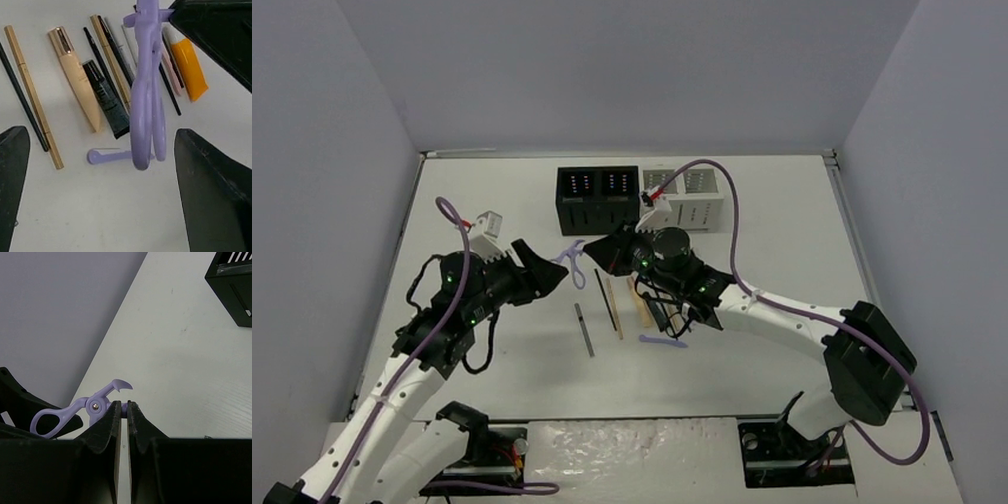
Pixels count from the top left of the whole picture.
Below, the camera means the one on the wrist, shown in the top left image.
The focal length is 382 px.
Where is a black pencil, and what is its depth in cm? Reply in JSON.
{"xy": [8, 71], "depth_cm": 36.8}
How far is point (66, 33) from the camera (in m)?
0.43
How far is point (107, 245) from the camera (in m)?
0.41
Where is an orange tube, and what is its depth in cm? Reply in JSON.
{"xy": [188, 69], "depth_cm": 54.1}
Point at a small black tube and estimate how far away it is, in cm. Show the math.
Pixel: (107, 101)
Opposite edges: (90, 60), (124, 133)
Span in the image = sqrt((124 - 90)^2 + (133 - 60)^2) = 81 px
Physical span: about 9.5 cm
Depth = focal length * physical span / span in the image = 382 * 9.5 / 81 = 44.8 cm
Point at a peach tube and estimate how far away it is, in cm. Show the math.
Pixel: (76, 80)
Opposite edges: (53, 29), (101, 129)
Span in the image = sqrt((101 - 53)^2 + (129 - 29)^2) = 111 px
Physical span: about 12.0 cm
Depth = focal length * physical span / span in the image = 382 * 12.0 / 111 = 41.3 cm
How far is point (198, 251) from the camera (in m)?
0.11
